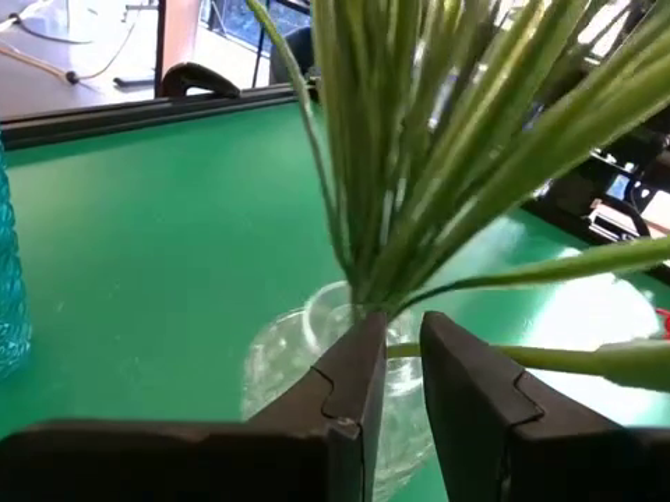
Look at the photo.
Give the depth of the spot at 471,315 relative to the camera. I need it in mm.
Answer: 337 mm
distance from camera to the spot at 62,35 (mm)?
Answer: 2873 mm
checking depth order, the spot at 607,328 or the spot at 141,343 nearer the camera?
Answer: The spot at 141,343
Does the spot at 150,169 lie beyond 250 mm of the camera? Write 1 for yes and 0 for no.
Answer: 1
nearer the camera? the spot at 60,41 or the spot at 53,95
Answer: The spot at 53,95
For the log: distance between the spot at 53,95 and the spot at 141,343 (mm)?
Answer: 2490 mm
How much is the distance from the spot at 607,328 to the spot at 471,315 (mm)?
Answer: 139 mm
